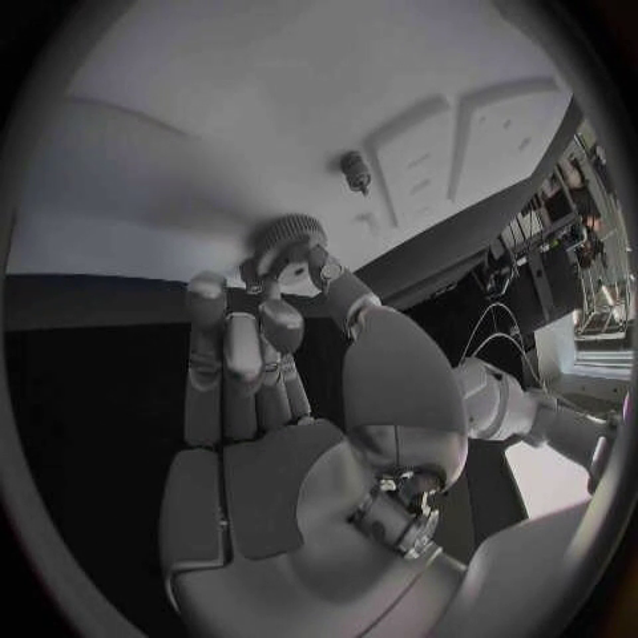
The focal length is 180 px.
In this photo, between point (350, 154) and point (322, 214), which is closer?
point (350, 154)

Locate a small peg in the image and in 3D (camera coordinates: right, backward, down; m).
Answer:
[354, 169], at (0.022, -0.083, -0.064)

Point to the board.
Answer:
(160,161)

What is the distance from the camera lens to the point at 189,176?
0.205ft

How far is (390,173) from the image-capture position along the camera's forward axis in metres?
0.095

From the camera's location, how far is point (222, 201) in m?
0.085

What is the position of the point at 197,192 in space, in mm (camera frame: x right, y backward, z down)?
(-60, -72, -52)

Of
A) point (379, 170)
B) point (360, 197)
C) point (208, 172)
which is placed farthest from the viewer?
point (360, 197)

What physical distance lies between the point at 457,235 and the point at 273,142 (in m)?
0.357

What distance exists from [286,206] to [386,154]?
0.220 ft

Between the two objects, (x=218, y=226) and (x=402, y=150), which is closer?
(x=402, y=150)

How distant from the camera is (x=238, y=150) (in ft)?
0.210

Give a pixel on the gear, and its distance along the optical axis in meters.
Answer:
(293, 243), 0.125 meters

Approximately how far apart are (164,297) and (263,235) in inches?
4.99

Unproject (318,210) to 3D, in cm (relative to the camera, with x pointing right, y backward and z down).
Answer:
(0.3, -12.2, -6.3)

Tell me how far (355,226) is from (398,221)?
43 mm

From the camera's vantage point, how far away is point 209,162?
0.062 metres

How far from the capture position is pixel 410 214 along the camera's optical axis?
0.145m

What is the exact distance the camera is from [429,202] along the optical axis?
13.5 centimetres

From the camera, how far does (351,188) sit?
0.294 ft
